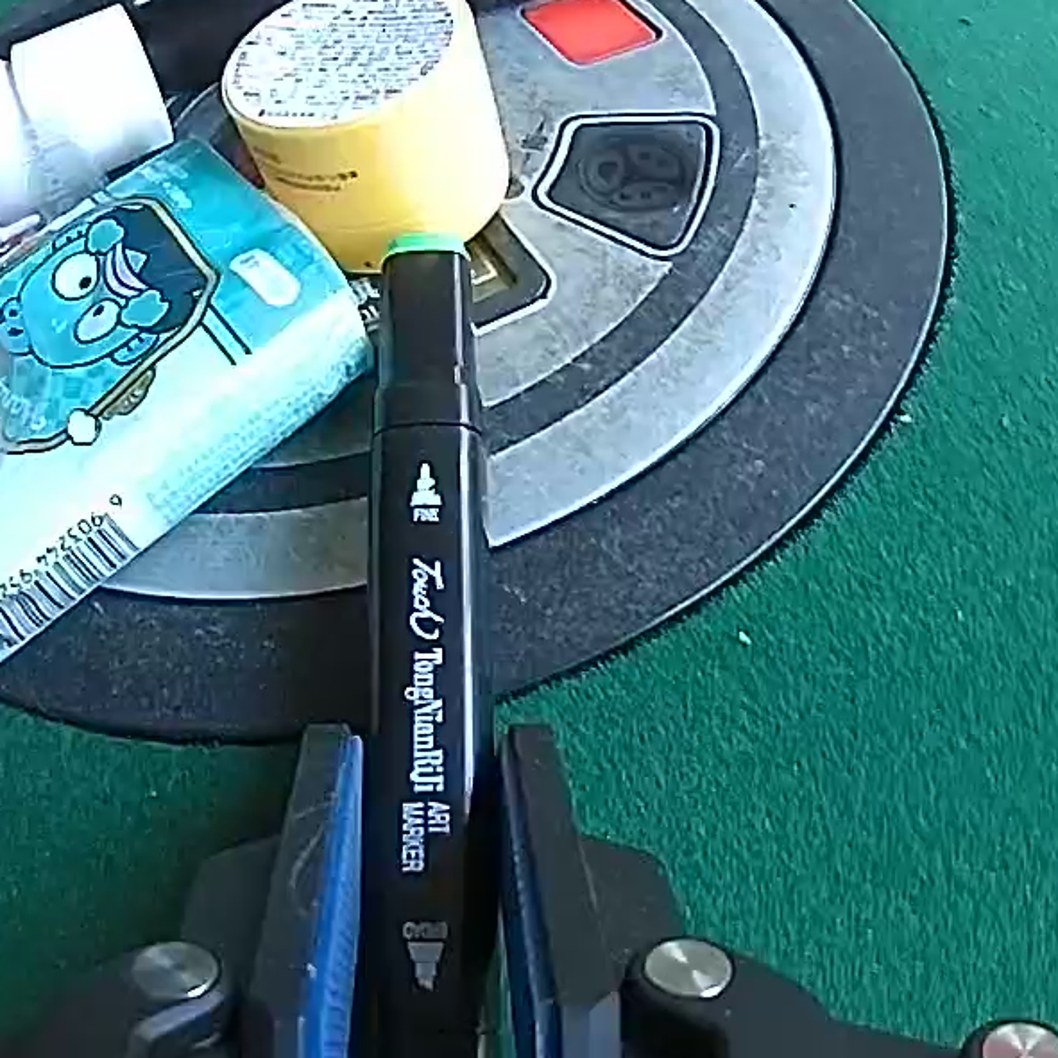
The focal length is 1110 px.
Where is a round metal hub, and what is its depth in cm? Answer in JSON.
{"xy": [672, 187], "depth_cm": 18.0}
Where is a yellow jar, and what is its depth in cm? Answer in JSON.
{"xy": [376, 115], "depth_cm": 15.1}
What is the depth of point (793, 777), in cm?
12.4
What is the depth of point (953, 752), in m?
0.121
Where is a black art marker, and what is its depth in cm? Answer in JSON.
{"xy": [428, 616], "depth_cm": 12.7}
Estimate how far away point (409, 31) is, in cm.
16.0
